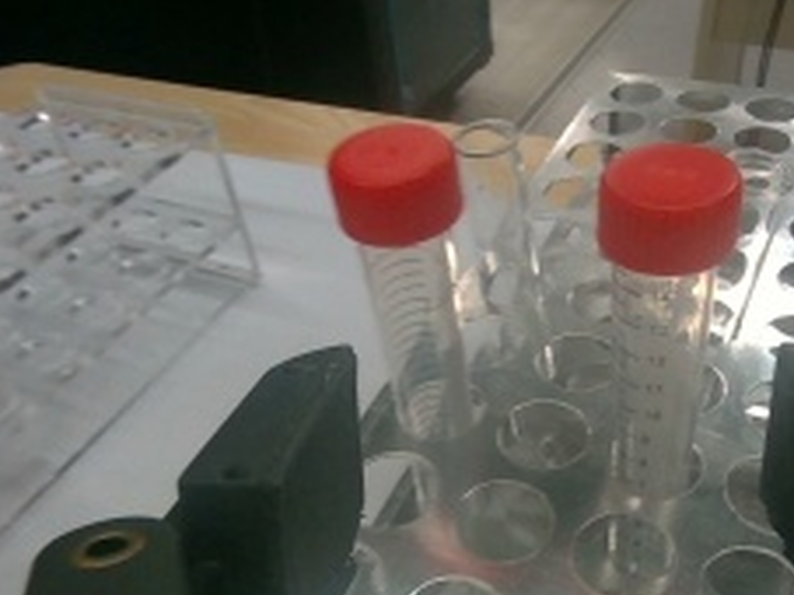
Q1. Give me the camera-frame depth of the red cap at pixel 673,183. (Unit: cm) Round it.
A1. Approximately 11 cm

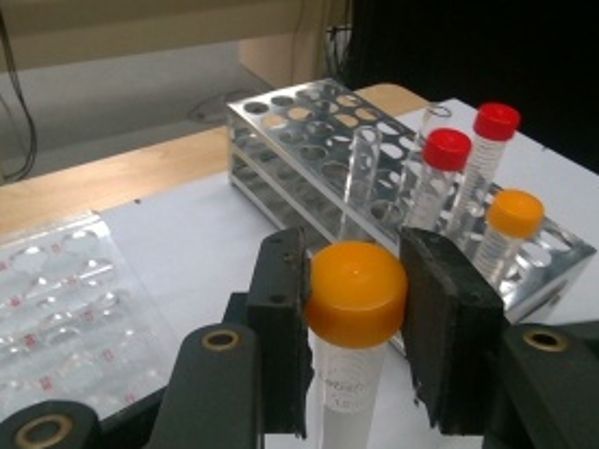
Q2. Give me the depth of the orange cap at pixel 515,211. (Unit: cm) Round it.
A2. Approximately 19 cm

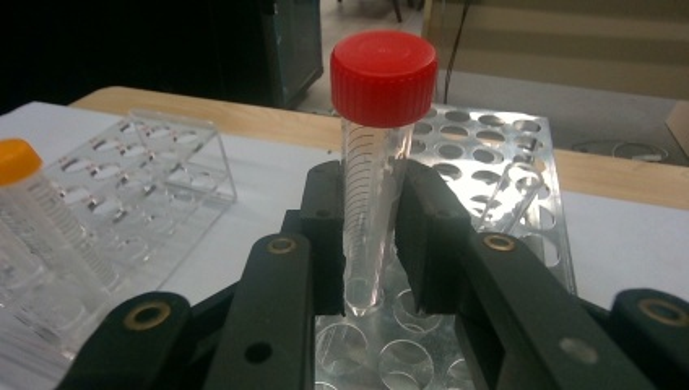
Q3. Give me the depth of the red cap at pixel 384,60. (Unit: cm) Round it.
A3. Approximately 6 cm

